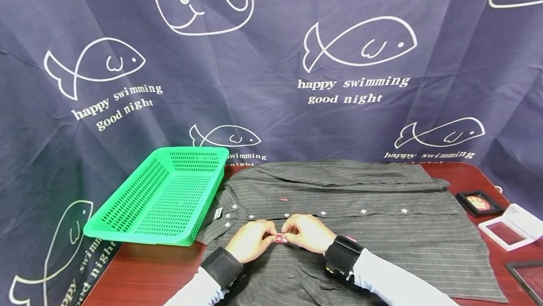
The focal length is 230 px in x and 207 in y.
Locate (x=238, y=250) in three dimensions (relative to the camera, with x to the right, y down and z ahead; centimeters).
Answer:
(-6.3, 20.9, 44.4)

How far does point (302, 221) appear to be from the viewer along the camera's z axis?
0.47 m

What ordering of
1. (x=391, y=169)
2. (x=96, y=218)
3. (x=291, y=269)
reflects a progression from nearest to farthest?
(x=291, y=269)
(x=96, y=218)
(x=391, y=169)

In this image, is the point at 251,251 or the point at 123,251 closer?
the point at 251,251

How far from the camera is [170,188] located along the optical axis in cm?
74.3

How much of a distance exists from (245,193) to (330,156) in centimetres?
29.7

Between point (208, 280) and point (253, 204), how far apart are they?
25.7 cm

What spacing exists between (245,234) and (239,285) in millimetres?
122

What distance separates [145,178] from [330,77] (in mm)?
624

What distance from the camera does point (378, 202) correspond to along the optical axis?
0.62m

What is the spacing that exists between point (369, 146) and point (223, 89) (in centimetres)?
45.8

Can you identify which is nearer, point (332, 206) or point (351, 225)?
point (351, 225)

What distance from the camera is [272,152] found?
74.6cm

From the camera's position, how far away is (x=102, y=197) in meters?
0.59

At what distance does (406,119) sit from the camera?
0.59 metres

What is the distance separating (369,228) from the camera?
0.56 metres

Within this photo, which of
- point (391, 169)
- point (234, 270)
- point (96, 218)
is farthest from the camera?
point (391, 169)

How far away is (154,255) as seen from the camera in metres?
0.57

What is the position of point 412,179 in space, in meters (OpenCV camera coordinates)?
(0.399, 0.083, 0.633)

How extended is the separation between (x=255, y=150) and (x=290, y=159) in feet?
0.42

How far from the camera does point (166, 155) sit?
2.528 feet

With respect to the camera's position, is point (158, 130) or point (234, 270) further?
point (158, 130)

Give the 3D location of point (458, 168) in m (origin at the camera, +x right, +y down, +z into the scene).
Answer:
(0.602, 0.055, 0.720)
